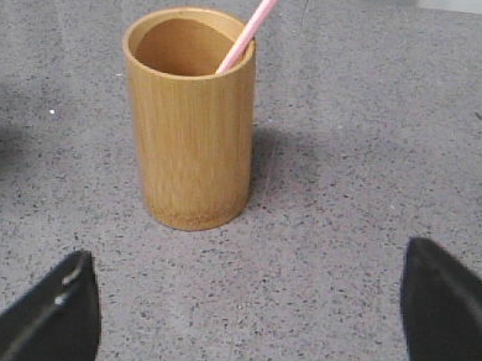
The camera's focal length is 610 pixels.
How far is the bamboo cylinder @ (x=190, y=113) beyond where the jaws currently end, along the gripper axis?
1) 22.6 centimeters
2) 12.6 centimeters
3) 40.5 centimeters
1
In which direction and by how much should the end effector translate sideways to align with the bamboo cylinder @ (x=190, y=113)?
1) right by 3.6 centimeters
2) left by 3.6 centimeters
2
